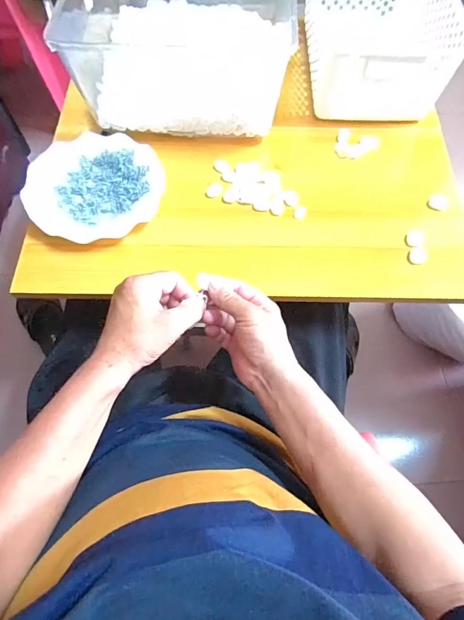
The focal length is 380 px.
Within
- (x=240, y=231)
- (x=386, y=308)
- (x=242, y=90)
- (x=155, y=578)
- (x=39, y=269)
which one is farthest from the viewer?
(x=386, y=308)

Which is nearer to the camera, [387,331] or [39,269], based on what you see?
[39,269]

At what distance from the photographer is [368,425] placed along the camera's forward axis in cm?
105.5

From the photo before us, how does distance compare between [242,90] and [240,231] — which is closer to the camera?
[240,231]

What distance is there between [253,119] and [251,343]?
1.146 ft

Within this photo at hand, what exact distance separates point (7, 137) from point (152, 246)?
2.907 feet

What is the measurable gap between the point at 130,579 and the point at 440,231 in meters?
0.53

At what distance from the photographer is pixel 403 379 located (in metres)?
1.00

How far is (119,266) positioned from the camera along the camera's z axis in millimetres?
512

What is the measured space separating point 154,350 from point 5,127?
1.08 m

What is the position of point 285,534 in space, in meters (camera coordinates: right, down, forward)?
(0.042, 0.175, 0.288)

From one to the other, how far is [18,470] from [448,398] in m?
0.94

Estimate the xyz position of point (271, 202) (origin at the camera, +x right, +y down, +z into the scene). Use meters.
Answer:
(0.056, -0.148, 0.535)

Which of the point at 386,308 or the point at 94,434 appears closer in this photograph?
the point at 94,434

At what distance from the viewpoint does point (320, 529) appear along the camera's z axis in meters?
0.31

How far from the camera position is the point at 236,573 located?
0.755 ft

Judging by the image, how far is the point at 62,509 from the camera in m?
0.33

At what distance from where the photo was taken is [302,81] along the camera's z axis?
2.144ft

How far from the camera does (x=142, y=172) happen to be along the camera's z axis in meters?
0.54

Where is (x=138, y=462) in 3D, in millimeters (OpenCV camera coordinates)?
(-91, 150, 365)

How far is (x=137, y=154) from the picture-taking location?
0.55 m

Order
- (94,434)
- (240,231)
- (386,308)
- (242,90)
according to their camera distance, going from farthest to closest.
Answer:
(386,308)
(242,90)
(240,231)
(94,434)

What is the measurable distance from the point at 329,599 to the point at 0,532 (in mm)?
244
